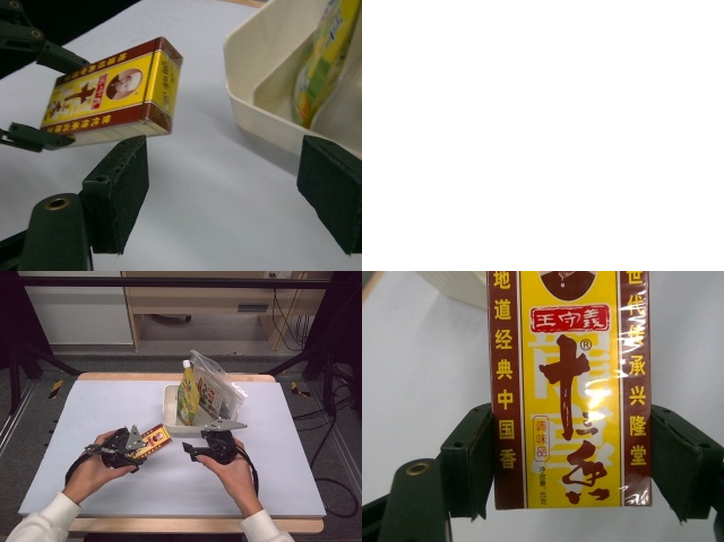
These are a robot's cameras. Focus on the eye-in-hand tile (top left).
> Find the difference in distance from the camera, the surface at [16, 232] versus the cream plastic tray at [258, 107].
3.7 centimetres, approximately.
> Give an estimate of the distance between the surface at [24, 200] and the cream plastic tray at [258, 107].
Around 24.4 centimetres.
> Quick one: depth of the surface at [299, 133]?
Its depth is about 18.3 centimetres.
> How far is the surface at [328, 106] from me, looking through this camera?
About 21.5 centimetres from the camera.
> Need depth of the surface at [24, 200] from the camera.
25.8 centimetres, roughly.
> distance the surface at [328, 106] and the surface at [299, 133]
roughly 6.0 centimetres
